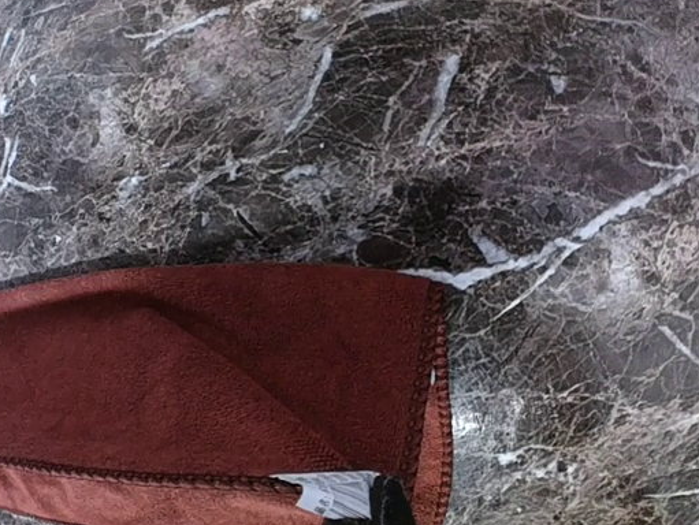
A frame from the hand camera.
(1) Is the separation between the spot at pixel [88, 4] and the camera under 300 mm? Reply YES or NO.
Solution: YES.
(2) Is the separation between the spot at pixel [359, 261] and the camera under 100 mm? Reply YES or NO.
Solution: NO.
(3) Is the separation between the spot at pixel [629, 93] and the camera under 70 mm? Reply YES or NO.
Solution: NO.
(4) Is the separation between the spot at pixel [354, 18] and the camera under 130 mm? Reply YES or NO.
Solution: NO.
